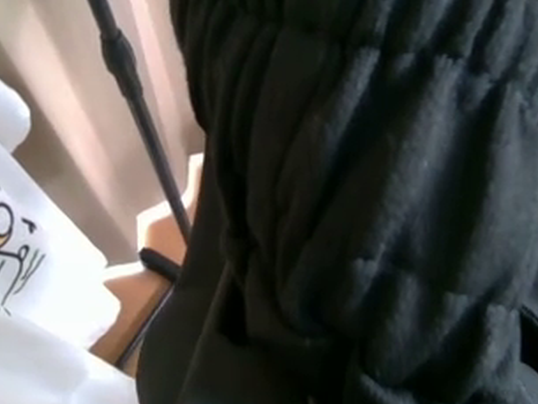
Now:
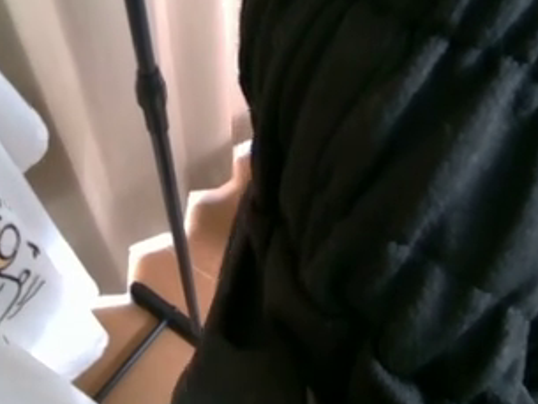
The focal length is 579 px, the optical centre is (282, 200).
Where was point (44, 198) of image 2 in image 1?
[36, 175]
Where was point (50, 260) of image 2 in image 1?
[48, 234]
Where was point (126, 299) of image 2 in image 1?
[137, 266]
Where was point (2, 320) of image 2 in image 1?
[8, 295]
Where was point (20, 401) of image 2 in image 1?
[32, 366]
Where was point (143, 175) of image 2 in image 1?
[136, 144]
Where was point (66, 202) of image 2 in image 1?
[60, 177]
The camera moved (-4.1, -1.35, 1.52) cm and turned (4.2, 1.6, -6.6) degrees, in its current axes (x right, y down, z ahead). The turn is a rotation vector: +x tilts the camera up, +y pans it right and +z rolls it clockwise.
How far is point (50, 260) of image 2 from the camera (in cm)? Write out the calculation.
In image 1: (48, 234)
Lens distortion: small
Without the rotation = (48, 234) rotated by (-4.2, -1.6, 6.6) degrees = (23, 249)
Parallax in x = 23 - 50 = -27 px
Pixels from centre = 23 - 282 = -259 px
Depth = (focal length * move right - pixels from centre * move ahead) / parallax = (579 * (-4.1) - (-259) * 1.52) / (-27) = (-2373.9 - (-393.68)) / (-27) = -1980.22 / (-27) = 73.3 cm
